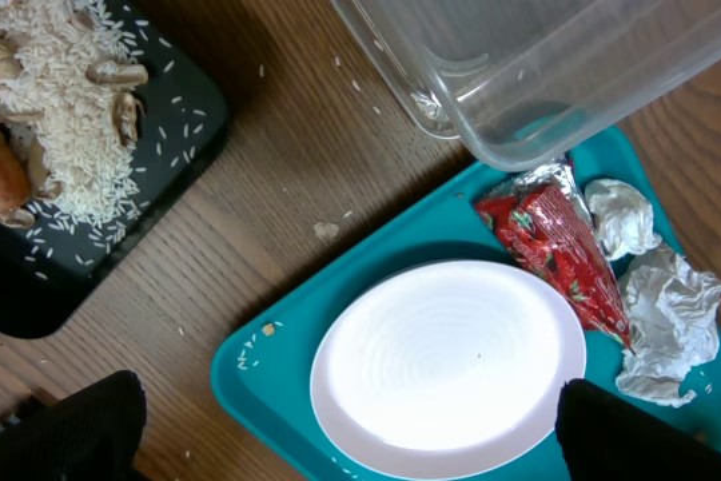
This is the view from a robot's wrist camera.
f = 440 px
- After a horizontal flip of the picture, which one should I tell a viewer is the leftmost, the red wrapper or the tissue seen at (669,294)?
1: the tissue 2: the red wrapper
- 1
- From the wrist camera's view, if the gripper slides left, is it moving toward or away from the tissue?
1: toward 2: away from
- 2
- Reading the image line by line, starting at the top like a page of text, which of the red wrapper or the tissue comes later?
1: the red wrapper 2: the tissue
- 2
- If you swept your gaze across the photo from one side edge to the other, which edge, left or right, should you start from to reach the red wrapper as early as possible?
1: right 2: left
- 1
